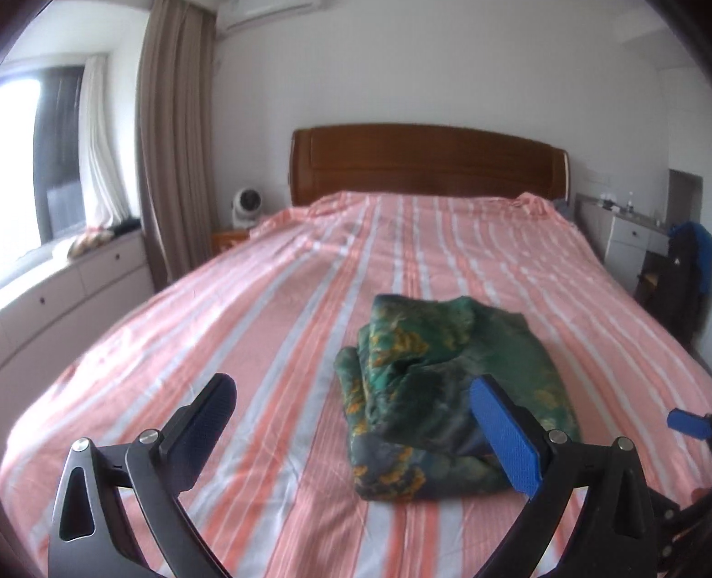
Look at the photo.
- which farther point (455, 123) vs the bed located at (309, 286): Point (455, 123)
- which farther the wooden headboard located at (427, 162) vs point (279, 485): The wooden headboard located at (427, 162)
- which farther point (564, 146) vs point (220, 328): Point (564, 146)
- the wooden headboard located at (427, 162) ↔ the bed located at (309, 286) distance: 1.3 metres
